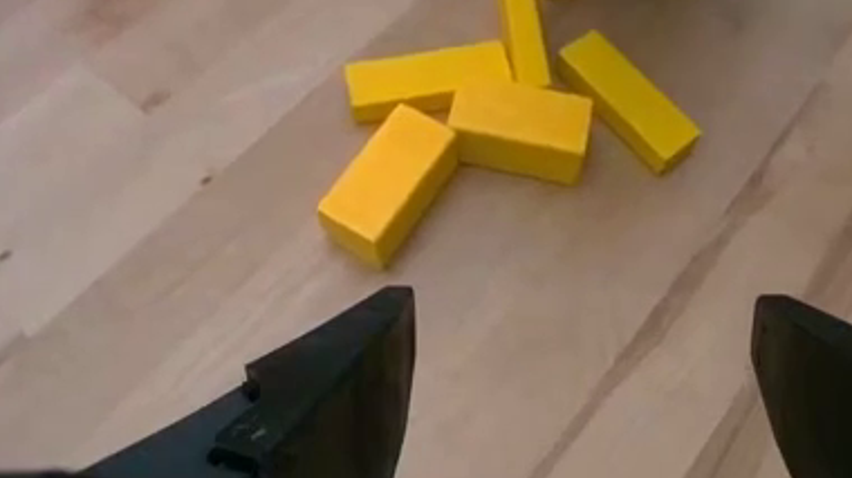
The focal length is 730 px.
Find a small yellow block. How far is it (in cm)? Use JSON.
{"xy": [519, 122], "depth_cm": 31.1}
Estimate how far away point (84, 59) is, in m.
0.343
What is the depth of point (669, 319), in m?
0.308
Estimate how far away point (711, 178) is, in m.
0.340
